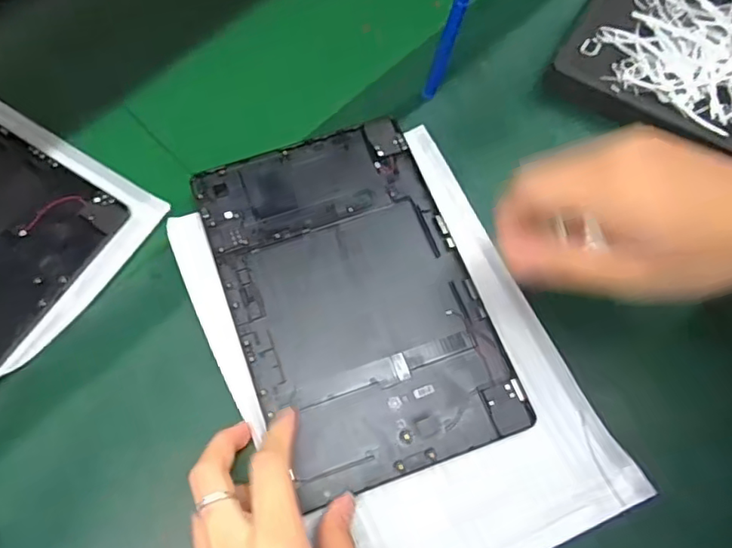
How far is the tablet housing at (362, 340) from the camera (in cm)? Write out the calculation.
Endpoints: (292, 145), (417, 469)
Real size: about 22.9 cm
Size in the image = sqrt((417 - 292)^2 + (469 - 145)^2) = 347 px
Focal length: about 580 px
Depth = focal length * real size / size in the image = 580 * 22.9 / 347 = 38.3 cm
